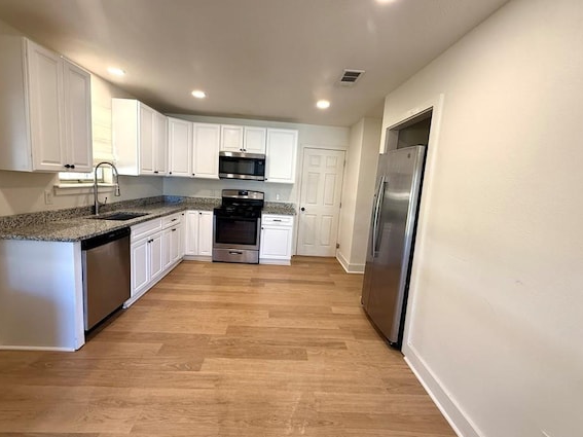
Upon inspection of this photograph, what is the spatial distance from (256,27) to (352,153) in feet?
10.00

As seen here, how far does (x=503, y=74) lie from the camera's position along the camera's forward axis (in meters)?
1.35

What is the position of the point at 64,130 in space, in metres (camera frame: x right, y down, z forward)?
(-1.89, -0.74, 2.08)

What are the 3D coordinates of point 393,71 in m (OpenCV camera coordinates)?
(0.91, -1.32, 2.22)

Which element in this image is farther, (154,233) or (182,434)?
(154,233)

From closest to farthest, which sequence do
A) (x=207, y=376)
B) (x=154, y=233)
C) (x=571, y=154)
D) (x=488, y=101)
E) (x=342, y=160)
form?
1. (x=571, y=154)
2. (x=488, y=101)
3. (x=207, y=376)
4. (x=154, y=233)
5. (x=342, y=160)

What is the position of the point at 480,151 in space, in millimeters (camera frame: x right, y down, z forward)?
(1128, -399, 1490)

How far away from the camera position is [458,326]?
1.60 meters

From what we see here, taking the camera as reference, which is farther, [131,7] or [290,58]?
[290,58]

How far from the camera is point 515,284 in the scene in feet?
4.03

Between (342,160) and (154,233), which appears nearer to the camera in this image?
(154,233)

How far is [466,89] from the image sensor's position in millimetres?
1628

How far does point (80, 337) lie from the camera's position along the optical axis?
202 centimetres

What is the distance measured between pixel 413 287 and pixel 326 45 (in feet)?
6.68

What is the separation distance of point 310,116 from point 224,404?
12.4 ft

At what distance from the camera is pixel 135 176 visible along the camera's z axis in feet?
11.9

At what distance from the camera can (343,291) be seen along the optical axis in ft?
11.3

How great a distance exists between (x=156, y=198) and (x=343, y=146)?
3.48m

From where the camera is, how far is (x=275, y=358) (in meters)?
2.06

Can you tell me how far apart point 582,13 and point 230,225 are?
12.9 ft

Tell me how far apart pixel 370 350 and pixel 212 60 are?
294 cm

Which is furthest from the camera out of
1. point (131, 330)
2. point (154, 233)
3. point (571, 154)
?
point (154, 233)

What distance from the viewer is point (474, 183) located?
5.01ft
